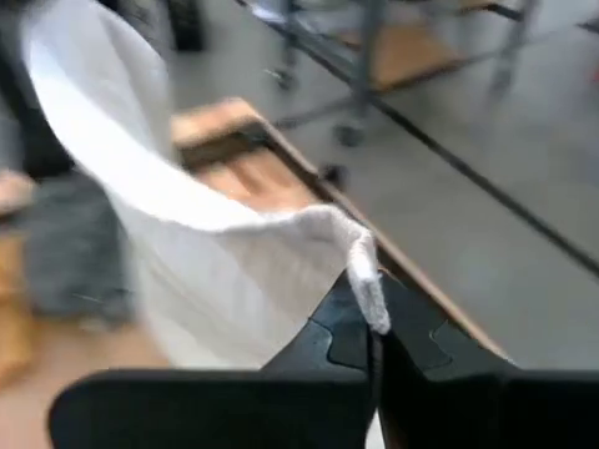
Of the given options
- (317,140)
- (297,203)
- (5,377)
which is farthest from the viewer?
(317,140)

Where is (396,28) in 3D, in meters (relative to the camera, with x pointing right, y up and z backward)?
(0.487, 0.984, -1.977)

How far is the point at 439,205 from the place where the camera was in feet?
5.948

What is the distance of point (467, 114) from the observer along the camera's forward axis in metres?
2.283

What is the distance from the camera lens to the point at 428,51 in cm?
190.0

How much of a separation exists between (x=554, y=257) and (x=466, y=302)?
1.622ft

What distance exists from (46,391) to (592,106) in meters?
2.971

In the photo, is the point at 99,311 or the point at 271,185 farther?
the point at 271,185

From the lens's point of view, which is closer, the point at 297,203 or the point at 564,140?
the point at 297,203

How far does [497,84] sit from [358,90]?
1294mm

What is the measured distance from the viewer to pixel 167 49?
270.0 cm

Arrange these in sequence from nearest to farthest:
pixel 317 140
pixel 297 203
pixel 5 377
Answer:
pixel 5 377
pixel 297 203
pixel 317 140

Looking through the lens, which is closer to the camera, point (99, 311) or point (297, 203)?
point (99, 311)

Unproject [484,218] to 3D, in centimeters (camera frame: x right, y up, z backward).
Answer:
(84.0, 2.5, -176.6)

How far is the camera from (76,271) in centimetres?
57.4

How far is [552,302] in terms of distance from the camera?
58.70 inches

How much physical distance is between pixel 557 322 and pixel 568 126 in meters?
1.369

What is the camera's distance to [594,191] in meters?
1.888

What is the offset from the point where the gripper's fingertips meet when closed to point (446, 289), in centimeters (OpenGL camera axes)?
(55.1, -23.5, -141.6)

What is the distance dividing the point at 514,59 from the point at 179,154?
227.2cm

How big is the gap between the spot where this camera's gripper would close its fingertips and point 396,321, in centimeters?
3.3

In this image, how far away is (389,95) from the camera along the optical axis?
7.842 feet

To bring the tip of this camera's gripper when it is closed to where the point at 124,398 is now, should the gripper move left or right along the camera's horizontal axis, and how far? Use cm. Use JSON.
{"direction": "left", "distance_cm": 3.3}

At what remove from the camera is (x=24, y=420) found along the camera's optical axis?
1.697 ft

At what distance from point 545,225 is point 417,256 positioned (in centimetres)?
65.1

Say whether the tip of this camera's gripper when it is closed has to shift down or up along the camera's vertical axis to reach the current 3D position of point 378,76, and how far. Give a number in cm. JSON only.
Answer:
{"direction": "up", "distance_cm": 67.2}

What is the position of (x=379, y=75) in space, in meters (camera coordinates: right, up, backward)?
(0.361, 0.663, -1.767)
